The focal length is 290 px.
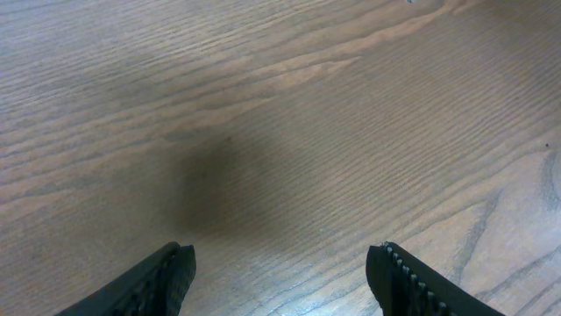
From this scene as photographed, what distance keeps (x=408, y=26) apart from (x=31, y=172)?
1.275ft

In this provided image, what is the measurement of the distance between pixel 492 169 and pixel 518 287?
10.1 cm

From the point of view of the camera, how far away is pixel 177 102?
0.847 feet

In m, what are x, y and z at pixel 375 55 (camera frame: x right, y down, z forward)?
(0.098, -0.108, 0.299)

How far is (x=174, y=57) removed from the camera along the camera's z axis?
274 millimetres

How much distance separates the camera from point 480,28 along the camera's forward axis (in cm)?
32.8

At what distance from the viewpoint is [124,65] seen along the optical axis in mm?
266

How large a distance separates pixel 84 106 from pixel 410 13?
352 millimetres

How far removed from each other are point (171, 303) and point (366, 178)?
7.79 inches

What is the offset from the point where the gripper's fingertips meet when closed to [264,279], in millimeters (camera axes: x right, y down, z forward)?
(-13, 58, 120)

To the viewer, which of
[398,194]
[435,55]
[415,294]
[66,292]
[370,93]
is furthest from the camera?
[435,55]

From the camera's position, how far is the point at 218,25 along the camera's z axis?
0.292m

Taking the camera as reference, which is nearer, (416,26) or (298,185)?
(298,185)

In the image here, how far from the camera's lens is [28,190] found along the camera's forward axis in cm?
22.0

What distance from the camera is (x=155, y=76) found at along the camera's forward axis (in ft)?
0.869

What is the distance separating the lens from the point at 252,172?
0.243 m

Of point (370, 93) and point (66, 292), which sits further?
point (370, 93)

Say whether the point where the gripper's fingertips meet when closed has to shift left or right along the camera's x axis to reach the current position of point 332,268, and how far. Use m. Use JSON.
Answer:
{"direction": "right", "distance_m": 0.040}

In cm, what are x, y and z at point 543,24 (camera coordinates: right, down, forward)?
(31.4, -16.2, 34.1)

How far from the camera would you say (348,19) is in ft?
1.026

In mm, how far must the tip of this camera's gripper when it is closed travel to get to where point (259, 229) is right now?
135

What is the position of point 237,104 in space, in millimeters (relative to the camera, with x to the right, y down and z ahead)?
(-41, -50, 263)

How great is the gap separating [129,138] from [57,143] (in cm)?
5.7

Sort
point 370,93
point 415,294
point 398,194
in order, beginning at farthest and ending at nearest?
point 370,93 > point 398,194 > point 415,294

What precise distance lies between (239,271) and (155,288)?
148 mm

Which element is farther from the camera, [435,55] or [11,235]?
[435,55]

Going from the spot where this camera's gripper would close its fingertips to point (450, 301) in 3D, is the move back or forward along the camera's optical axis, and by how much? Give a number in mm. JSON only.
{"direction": "back", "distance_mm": 35}
